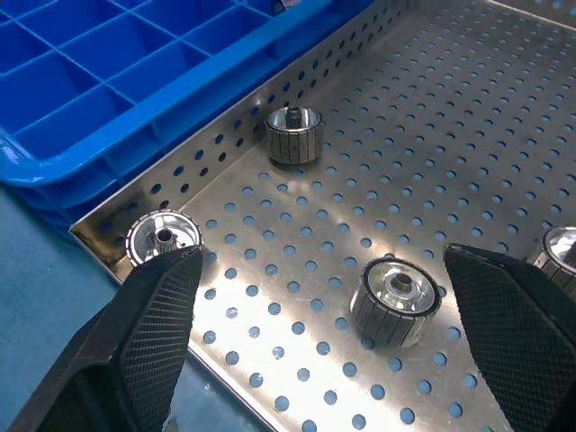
- I'd like the distance from the camera to the spot at pixel (324, 308).
- ~190 mm
- Camera-to-spot at pixel (169, 202) range?
- ~212 mm
- Where along the depth axis is the loose roller @ (393, 301), counting from the camera? Write "missing" for anything that's not in the picture.
- ~164 mm
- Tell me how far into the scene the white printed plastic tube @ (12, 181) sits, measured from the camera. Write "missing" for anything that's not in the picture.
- missing
